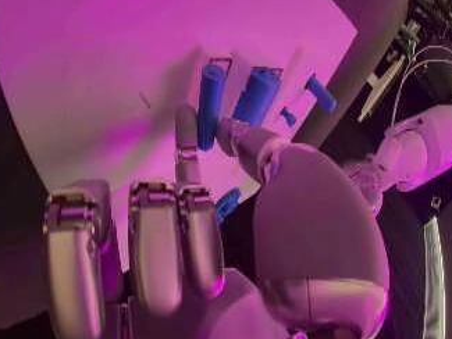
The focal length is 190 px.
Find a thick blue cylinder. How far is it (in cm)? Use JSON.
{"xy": [262, 88], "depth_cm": 13.3}
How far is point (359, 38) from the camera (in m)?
0.260
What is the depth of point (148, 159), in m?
0.152
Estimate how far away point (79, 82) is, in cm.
7.8
